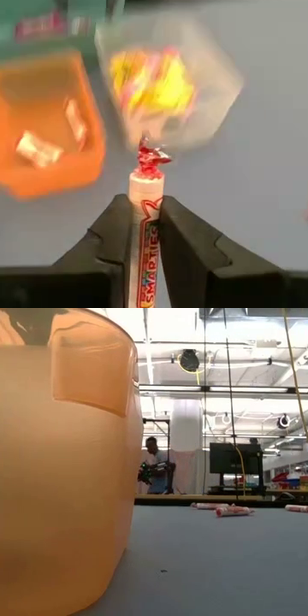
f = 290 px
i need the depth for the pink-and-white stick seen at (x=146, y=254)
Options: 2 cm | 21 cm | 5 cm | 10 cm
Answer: 10 cm
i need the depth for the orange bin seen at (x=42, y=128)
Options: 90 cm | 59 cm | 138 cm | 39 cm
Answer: 39 cm
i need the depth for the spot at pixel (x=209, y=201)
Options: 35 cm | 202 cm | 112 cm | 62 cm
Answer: 35 cm
